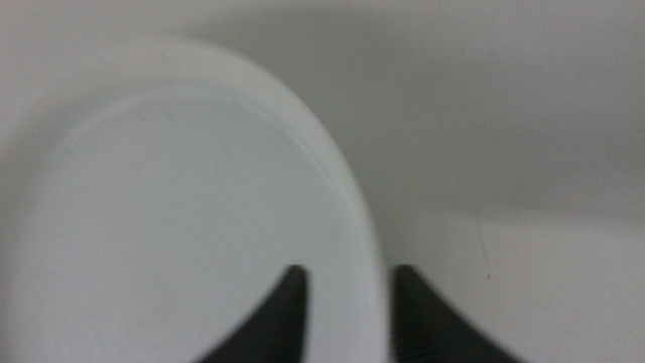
depth of the white bowl located at x=181, y=232
approximately 17.7 centimeters
Give me the range from the camera to point x=567, y=168.
approximately 15.5 centimeters
Camera-to-point x=635, y=167 range?
approximately 15.2 centimeters
what depth is point x=611, y=193 at
approximately 15.2 centimeters
Distance, the white bowl located at x=181, y=232 to point x=301, y=25?
approximately 9.6 centimeters
What's the range from the camera to point x=301, y=25?
approximately 18.6 centimeters
What's the depth to point x=354, y=337?
approximately 16.0 centimeters
